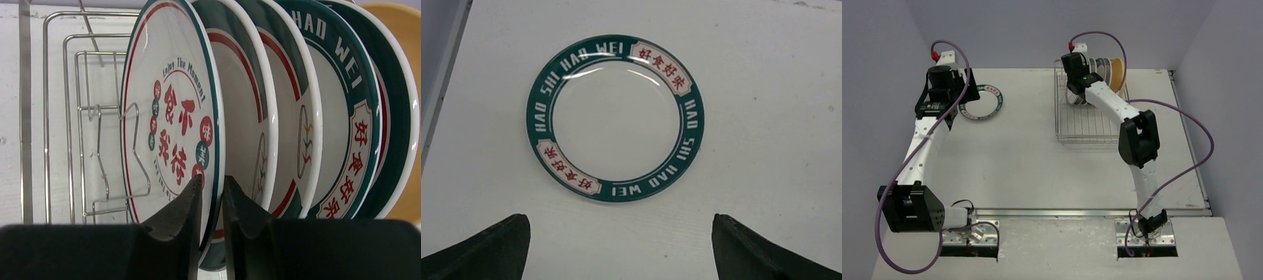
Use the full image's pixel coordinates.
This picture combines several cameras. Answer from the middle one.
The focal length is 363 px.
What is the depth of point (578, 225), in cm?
39.7
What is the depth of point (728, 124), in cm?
43.2
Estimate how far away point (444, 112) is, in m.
0.41
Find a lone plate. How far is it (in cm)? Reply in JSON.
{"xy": [614, 118], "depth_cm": 41.5}
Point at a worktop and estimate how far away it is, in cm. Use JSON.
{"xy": [797, 94], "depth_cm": 44.5}
